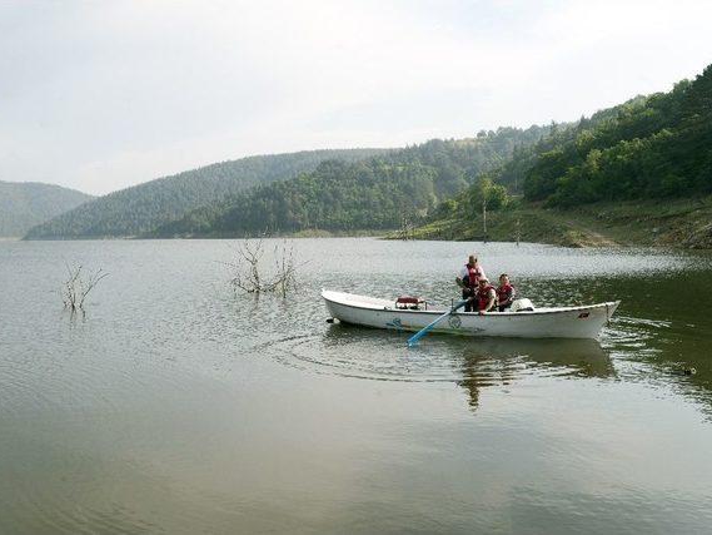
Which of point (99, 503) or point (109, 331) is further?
point (109, 331)

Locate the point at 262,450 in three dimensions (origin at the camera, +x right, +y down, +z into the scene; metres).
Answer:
(-2.01, 3.91, 14.14)

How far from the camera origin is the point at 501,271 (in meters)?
61.1

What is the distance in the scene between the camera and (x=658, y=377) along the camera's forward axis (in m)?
19.8

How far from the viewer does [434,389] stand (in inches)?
755

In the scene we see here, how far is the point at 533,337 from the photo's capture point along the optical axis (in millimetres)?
26128

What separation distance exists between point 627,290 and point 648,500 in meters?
32.8

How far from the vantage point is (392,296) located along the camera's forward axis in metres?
43.7

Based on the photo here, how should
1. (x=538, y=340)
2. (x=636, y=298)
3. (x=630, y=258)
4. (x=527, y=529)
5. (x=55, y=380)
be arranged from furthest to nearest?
(x=630, y=258)
(x=636, y=298)
(x=538, y=340)
(x=55, y=380)
(x=527, y=529)

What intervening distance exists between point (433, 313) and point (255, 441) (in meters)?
13.9

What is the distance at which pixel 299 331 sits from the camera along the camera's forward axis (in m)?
29.6

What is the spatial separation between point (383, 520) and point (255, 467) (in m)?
3.40

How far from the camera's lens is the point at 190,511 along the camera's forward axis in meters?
11.1

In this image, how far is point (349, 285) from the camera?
173ft

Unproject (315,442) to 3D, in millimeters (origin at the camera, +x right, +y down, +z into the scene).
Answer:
(-883, 3856, 14542)

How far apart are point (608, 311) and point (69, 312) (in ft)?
93.5

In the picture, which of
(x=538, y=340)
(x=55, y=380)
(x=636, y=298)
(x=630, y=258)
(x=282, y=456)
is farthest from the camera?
(x=630, y=258)

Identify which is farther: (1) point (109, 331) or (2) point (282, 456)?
(1) point (109, 331)

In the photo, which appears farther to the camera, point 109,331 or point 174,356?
point 109,331

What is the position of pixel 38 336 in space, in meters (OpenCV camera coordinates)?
(-14.12, 3.06, 29.29)

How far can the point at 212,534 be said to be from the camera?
1029 centimetres

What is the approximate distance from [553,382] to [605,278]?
32.4 metres

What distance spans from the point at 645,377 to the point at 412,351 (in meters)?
8.23
